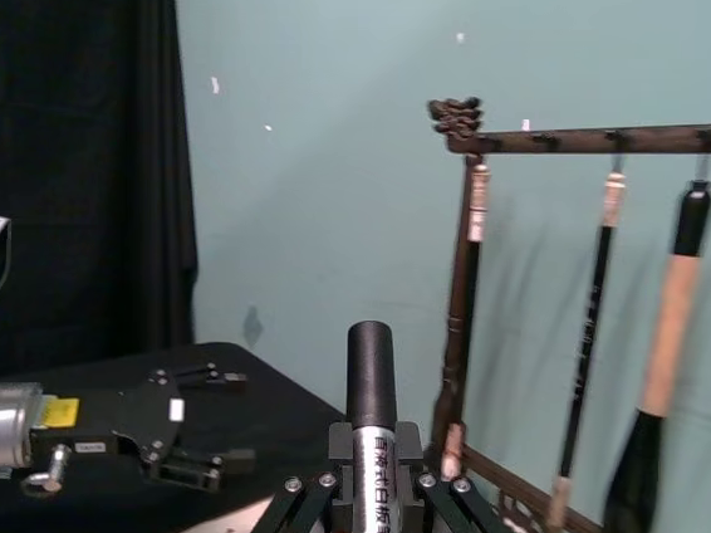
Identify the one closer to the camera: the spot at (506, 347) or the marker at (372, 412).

the marker at (372, 412)

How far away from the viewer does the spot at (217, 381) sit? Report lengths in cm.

41 centimeters

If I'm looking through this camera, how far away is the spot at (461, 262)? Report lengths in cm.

36 centimeters

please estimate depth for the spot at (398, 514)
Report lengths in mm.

142 millimeters

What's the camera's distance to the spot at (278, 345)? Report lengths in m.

0.77 meters

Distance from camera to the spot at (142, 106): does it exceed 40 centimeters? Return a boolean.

true

